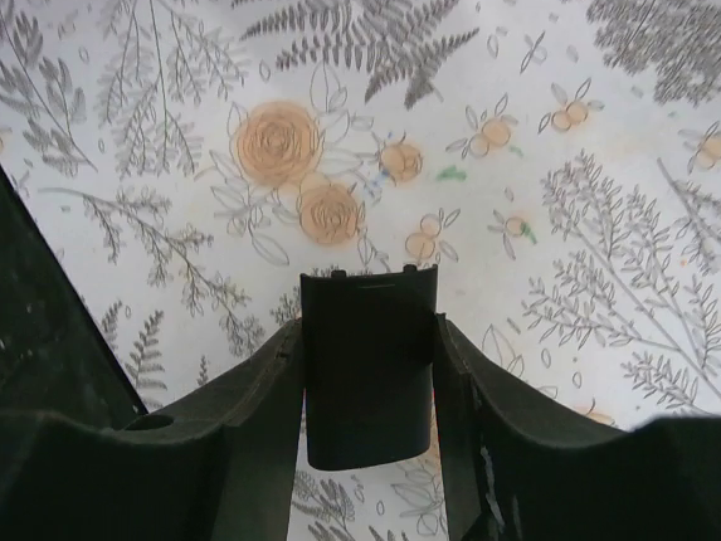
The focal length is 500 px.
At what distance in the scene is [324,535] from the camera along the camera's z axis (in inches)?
8.11

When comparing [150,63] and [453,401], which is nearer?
[453,401]

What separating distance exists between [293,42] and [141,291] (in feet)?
0.440

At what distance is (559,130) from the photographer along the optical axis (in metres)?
0.214

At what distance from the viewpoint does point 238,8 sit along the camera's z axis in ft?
0.769

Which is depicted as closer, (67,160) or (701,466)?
(701,466)

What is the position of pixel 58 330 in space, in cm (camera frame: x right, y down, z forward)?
(-13.8, 2.7, 22.8)

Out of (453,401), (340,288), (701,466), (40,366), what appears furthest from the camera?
(40,366)

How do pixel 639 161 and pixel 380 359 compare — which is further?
pixel 639 161

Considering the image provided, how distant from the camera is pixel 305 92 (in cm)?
22.7

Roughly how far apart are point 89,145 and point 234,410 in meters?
0.203

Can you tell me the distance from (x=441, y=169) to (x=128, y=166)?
0.471 ft

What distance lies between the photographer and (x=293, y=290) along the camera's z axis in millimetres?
218

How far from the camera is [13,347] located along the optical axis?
0.230 meters

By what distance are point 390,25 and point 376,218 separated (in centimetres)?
9.1

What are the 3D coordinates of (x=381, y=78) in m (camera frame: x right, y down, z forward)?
(0.010, -0.087, 0.224)

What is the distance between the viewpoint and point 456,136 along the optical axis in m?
0.218

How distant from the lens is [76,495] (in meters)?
0.042

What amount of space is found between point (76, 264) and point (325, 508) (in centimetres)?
15.6

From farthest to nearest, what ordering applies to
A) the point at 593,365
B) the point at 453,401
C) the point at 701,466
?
the point at 593,365
the point at 453,401
the point at 701,466

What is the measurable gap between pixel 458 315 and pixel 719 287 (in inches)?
4.32

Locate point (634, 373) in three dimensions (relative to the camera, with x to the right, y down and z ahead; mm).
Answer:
(114, 43, 201)

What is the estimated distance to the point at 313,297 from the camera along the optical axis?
0.493 ft
